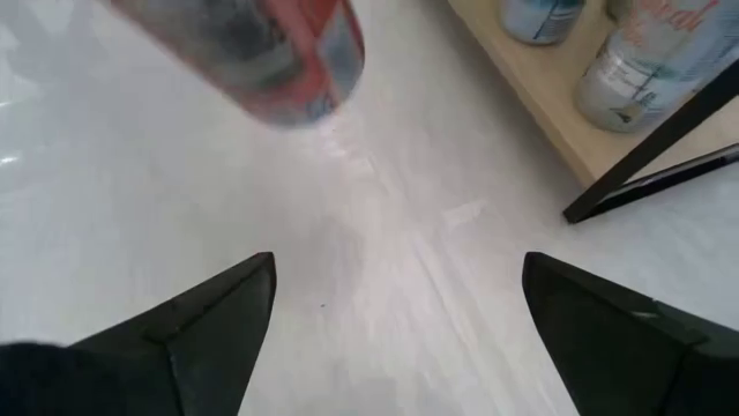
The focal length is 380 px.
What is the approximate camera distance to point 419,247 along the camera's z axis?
261 millimetres

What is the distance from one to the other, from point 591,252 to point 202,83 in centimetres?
34.6

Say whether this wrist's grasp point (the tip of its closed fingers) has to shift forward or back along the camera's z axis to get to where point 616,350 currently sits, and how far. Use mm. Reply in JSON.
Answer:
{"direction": "back", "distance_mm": 36}

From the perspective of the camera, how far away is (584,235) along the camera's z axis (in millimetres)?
264

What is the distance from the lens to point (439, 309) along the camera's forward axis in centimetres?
24.1

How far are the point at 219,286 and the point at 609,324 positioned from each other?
0.264 feet

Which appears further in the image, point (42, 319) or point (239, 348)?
point (42, 319)

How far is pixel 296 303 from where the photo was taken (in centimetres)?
24.4

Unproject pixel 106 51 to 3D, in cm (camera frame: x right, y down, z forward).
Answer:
(-25.2, -14.9, 35.7)

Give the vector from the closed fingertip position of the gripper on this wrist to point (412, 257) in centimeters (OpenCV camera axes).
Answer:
(2.1, 1.7, 14.9)

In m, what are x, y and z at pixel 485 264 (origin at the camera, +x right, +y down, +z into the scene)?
(0.081, 0.040, 0.255)

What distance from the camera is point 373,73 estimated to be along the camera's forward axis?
339 mm

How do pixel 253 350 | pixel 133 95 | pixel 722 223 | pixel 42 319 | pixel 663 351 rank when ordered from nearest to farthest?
1. pixel 663 351
2. pixel 253 350
3. pixel 42 319
4. pixel 722 223
5. pixel 133 95

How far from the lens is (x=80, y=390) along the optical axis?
41mm

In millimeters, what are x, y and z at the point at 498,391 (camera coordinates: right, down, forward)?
(77, 110, 219)

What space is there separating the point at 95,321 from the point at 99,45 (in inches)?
10.83

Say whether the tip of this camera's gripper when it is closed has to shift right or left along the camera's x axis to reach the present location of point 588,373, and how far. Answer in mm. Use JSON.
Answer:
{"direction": "right", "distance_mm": 38}

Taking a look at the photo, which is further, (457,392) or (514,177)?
(514,177)

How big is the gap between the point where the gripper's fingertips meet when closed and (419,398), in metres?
0.145

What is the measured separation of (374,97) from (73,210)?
0.826 ft

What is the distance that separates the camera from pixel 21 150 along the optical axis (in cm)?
30.2

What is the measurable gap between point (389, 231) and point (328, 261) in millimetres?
48

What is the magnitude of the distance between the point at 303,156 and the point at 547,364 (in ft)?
0.731

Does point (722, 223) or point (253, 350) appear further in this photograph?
point (722, 223)

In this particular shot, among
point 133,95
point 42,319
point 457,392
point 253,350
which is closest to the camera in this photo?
point 253,350

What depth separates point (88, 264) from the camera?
25.7 centimetres

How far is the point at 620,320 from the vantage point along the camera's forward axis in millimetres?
72
